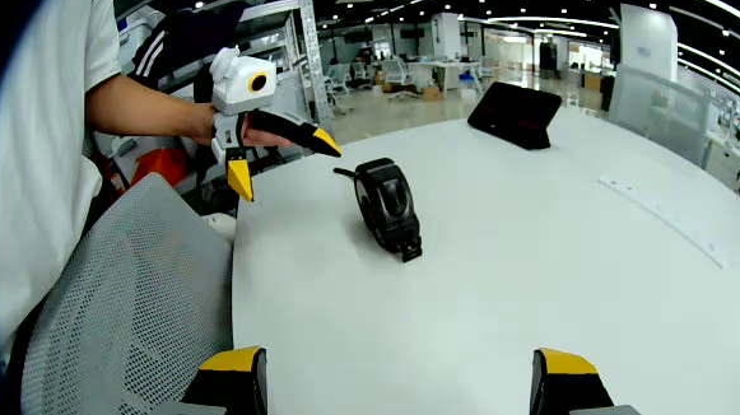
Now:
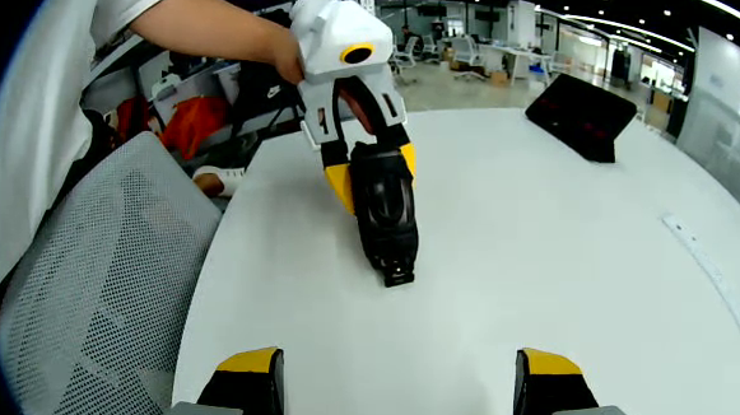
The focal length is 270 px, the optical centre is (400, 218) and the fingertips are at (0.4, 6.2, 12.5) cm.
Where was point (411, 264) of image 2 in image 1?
[418, 243]
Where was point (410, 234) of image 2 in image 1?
[414, 220]
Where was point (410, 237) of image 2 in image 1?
[414, 222]
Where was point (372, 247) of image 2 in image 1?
[386, 236]
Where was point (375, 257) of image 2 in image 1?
[390, 243]
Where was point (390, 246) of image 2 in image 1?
[400, 231]
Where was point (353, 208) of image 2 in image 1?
[361, 212]
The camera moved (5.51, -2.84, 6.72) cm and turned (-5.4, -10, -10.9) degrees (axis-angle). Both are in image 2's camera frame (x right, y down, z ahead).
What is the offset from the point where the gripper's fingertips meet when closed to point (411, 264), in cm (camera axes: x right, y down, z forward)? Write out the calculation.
In image 1: (418, 243)
Lens distortion: small
Corrected for the turn = (418, 243) rotated by (5.4, 10, 10.9) degrees = (463, 225)
Shift in x = 463 - 411 = 52 px
Pixels from centre = 463 - 400 = 63 px
Depth = (focal length · move right - pixels from centre · move ahead) / shift = (270 · 5.51 - 63 · 6.72) / 52 = (1487.7 - 423.36) / 52 = 1064.34 / 52 = 20.5 cm
Right of the camera = (x - centre x) · depth / focal length = (411 - 400) · 20.5 / 270 = 0.8 cm
Down from the camera = (y - centre y) · depth / focal length = (264 - 218) · 20.5 / 270 = 3.5 cm
From the fingertips = (right, down, depth) - fingertips = (0.8, 3.5, 20.5) - (0.4, 6.2, 12.5) = (0.4, -2.7, 8.0) cm
Between the fingers? no
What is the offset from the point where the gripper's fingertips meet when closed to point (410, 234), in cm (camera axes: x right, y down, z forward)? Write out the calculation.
In image 1: (414, 220)
Lens distortion: small
Corrected for the turn = (414, 220) rotated by (5.4, 10, 10.9) degrees = (464, 202)
Shift in x = 464 - 410 = 54 px
Pixels from centre = 464 - 400 = 64 px
Depth = (focal length · move right - pixels from centre · move ahead) / shift = (270 · 5.51 - 64 · 6.72) / 54 = (1487.7 - 430.08) / 54 = 1057.62 / 54 = 19.6 cm
Right of the camera = (x - centre x) · depth / focal length = (410 - 400) · 19.6 / 270 = 0.7 cm
Down from the camera = (y - centre y) · depth / focal length = (234 - 218) · 19.6 / 270 = 1.2 cm
From the fingertips = (right, down, depth) - fingertips = (0.7, 1.2, 19.6) - (0.4, 6.2, 12.5) = (0.3, -5.0, 7.1) cm
Between the fingers? no
